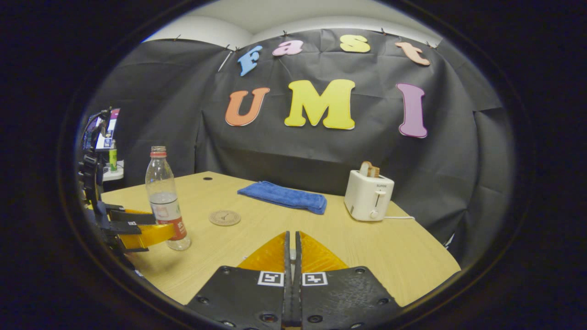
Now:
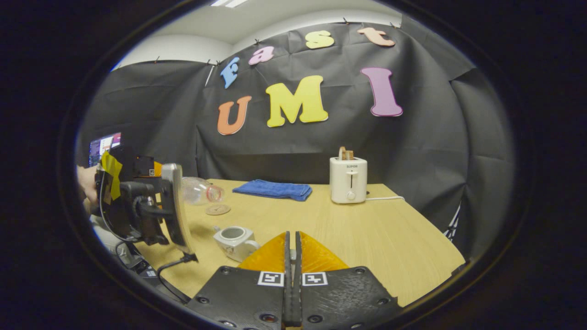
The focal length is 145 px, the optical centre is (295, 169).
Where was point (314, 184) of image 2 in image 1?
[328, 194]
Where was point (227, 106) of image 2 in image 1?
[240, 95]
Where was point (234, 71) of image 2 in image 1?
[254, 59]
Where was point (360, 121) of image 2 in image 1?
[386, 136]
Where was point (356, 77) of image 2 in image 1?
[389, 90]
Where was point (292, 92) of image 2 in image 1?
[319, 93]
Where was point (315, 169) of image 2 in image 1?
[331, 179]
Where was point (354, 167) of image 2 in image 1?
[383, 186]
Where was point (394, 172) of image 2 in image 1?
[406, 191]
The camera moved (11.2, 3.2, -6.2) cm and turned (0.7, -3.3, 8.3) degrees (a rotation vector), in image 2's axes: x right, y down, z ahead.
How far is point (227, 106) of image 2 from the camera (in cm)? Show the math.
In image 1: (240, 95)
Lens distortion: too large to triangulate
Depth ≈ 94.6 cm
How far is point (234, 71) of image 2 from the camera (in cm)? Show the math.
In image 1: (254, 59)
Lens distortion: too large to triangulate
Depth ≈ 91.0 cm
